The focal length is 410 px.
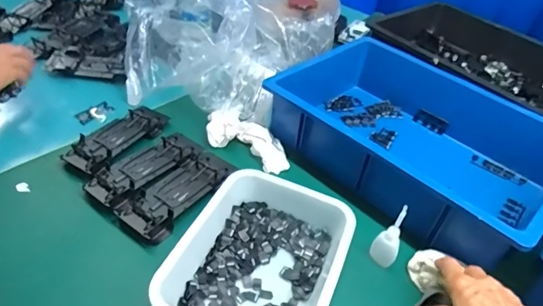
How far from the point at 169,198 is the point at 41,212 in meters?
0.177

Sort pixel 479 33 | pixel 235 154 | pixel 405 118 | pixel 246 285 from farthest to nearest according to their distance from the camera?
pixel 479 33
pixel 405 118
pixel 235 154
pixel 246 285

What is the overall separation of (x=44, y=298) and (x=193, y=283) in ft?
0.570

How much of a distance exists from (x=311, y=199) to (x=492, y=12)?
94.40 inches

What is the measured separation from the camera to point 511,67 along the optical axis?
3.342 ft

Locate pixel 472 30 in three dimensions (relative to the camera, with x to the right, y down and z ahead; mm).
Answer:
(514, -314, 1084)

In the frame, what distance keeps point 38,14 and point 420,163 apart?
0.967 meters

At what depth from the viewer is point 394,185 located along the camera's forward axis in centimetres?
59.9

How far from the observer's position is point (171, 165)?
64.4cm

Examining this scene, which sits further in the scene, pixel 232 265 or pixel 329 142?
pixel 329 142

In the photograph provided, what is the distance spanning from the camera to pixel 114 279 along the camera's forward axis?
496 mm

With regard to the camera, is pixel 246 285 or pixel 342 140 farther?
pixel 342 140

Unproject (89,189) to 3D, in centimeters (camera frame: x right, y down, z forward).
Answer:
(-26.6, 5.4, 58.7)

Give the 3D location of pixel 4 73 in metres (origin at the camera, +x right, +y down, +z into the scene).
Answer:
(-0.457, -0.136, 0.692)

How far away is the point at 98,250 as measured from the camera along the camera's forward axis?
52.9 cm

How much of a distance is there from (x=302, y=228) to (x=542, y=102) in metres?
0.654

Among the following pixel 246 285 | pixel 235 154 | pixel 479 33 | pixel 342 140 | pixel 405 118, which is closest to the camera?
pixel 246 285

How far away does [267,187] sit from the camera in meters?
0.603

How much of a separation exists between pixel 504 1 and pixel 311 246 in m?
2.446

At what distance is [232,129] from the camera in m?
0.714

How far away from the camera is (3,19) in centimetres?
96.9

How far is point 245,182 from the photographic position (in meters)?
0.592

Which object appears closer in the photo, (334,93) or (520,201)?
(520,201)
